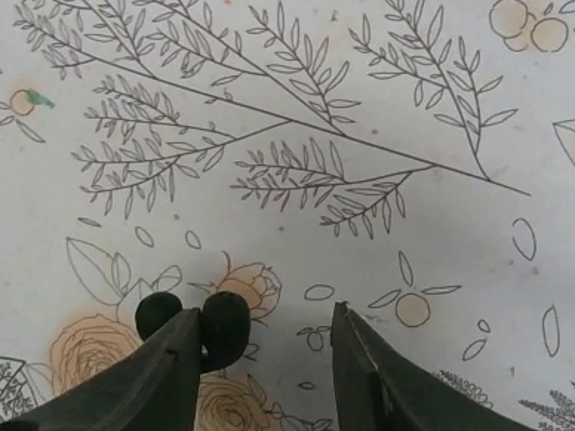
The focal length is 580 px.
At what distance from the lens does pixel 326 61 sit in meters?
0.156

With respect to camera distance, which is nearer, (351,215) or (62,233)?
(351,215)

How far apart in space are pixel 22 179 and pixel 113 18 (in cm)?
5.7

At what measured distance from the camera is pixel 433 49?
150 mm

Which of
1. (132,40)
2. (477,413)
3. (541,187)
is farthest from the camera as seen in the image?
(132,40)

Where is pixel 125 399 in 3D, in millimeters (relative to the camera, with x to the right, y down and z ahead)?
(-25, 28, 86)

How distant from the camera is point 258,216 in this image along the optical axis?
16.4 cm

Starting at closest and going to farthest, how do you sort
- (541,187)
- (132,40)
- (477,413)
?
(477,413)
(541,187)
(132,40)

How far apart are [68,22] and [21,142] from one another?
39mm

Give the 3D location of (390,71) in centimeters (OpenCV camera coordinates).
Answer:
(2.6, -3.7, 15.3)

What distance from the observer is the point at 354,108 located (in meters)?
0.155

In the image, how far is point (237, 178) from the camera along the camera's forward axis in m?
0.164

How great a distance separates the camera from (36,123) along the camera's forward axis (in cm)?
17.8

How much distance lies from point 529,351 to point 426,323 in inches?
1.06

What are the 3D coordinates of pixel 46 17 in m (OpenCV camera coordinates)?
(-0.072, -0.059, 0.175)

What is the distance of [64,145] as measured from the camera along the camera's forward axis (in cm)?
17.7

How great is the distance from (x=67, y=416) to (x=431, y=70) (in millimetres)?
118

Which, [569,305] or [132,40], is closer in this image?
[569,305]

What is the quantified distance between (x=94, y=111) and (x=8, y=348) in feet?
0.275

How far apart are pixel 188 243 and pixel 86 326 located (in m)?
0.045

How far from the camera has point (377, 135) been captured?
15.5 cm

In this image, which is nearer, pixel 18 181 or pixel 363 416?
pixel 363 416

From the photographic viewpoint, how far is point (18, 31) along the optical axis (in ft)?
0.582
